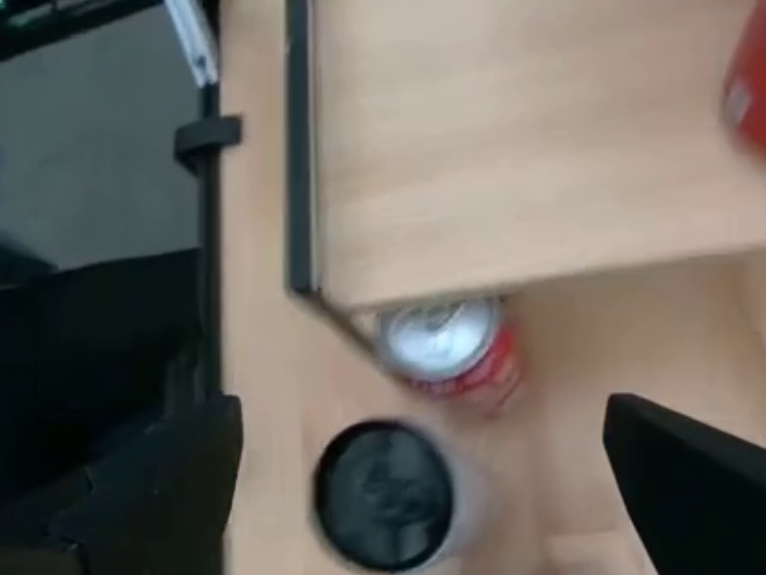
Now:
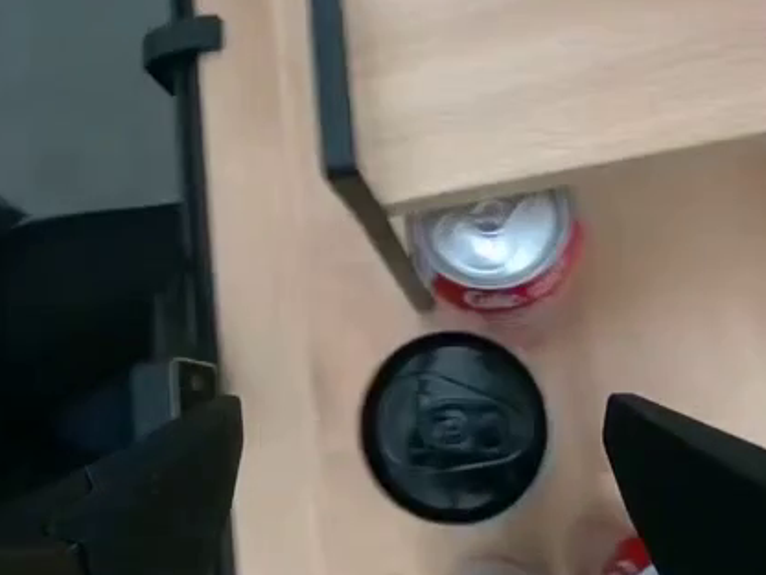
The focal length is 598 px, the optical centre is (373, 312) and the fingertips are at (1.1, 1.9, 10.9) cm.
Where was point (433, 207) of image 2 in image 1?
[386, 310]
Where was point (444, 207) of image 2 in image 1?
[397, 309]
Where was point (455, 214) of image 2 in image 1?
[406, 315]
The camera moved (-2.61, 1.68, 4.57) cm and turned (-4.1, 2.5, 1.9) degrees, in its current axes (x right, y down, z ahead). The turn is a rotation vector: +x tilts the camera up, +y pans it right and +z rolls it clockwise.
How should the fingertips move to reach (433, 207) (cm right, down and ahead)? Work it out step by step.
Same point in image 1: (386, 310)
Lens distortion: small
Corrected for the turn = (386, 310) rotated by (4.1, -2.5, -1.9) degrees = (359, 267)
Parallax in x = 359 - 433 = -74 px
Pixels from centre = 359 - 373 = -14 px
Depth = (focal length · move right - pixels from centre · move ahead) / parallax = (598 · (-2.61) - (-14) · 4.57) / (-74) = (-1560.78 - (-63.98)) / (-74) = -1496.8 / (-74) = 20.2 cm
Right of the camera = (x - centre x) · depth / focal length = (433 - 373) · 20.2 / 598 = 2.0 cm
Down from the camera = (y - centre y) · depth / focal length = (207 - 312) · 20.2 / 598 = -3.5 cm
Offset = (right, down, depth) - fingertips = (2.0, -3.5, 20.2) - (1.1, 1.9, 10.9) = (0.9, -5.4, 9.3) cm
Between the fingers? no
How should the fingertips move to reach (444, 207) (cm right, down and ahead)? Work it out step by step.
Same point in image 1: (397, 309)
Lens distortion: small
Corrected for the turn = (397, 309) rotated by (4.1, -2.5, -1.9) degrees = (370, 266)
Parallax in x = 370 - 444 = -74 px
Pixels from centre = 370 - 373 = -3 px
Depth = (focal length · move right - pixels from centre · move ahead) / parallax = (598 · (-2.61) - (-3) · 4.57) / (-74) = (-1560.78 - (-13.71)) / (-74) = -1547.07 / (-74) = 20.9 cm
Right of the camera = (x - centre x) · depth / focal length = (444 - 373) · 20.9 / 598 = 2.5 cm
Down from the camera = (y - centre y) · depth / focal length = (207 - 312) · 20.9 / 598 = -3.7 cm
Offset = (right, down, depth) - fingertips = (2.5, -3.7, 20.9) - (1.1, 1.9, 10.9) = (1.4, -5.6, 10.0) cm
Between the fingers? no
